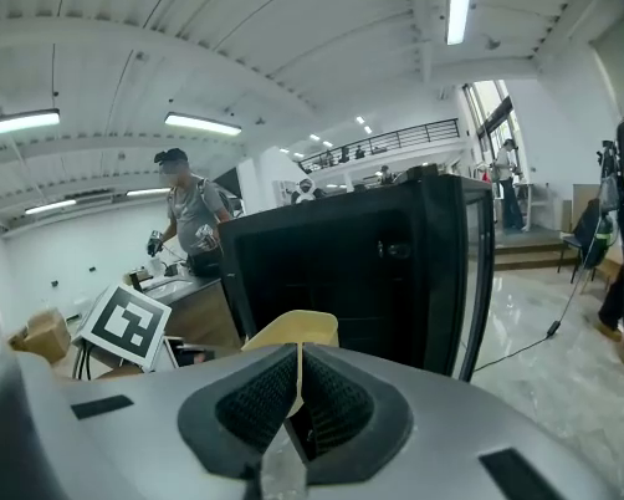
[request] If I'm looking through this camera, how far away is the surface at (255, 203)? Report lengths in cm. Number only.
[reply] 417.8
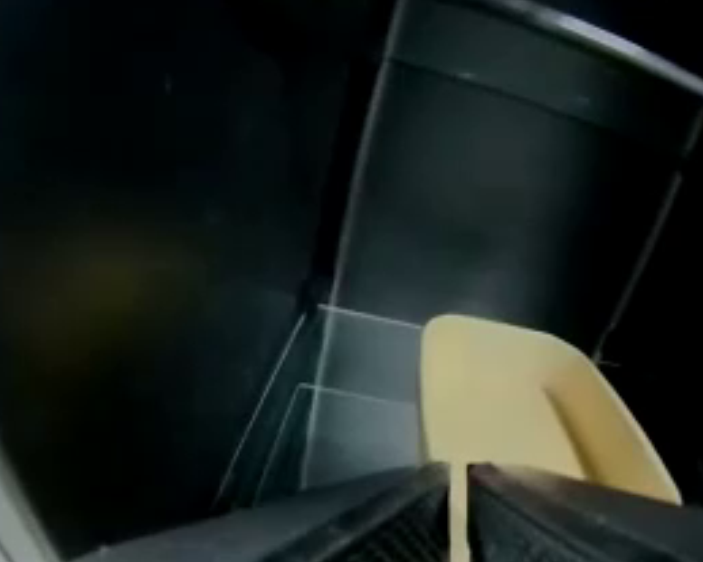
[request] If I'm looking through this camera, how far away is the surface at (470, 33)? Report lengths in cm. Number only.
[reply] 28.4
